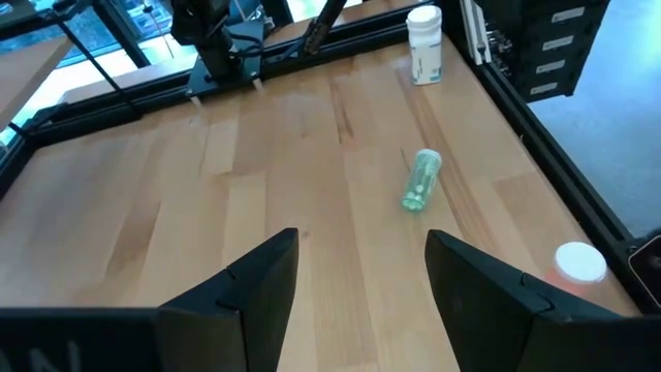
Give the bottle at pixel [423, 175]'s location relative to the fingertip point as (x, y, z) in centimeters; axes follow the camera with x forward, y right, z up.
21.8, 7.8, 3.3
